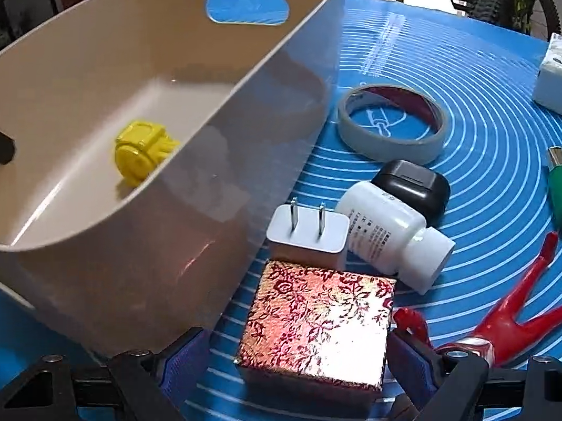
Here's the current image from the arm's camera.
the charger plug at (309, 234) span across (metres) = 0.04
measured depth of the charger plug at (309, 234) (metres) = 0.17
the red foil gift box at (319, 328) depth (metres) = 0.15
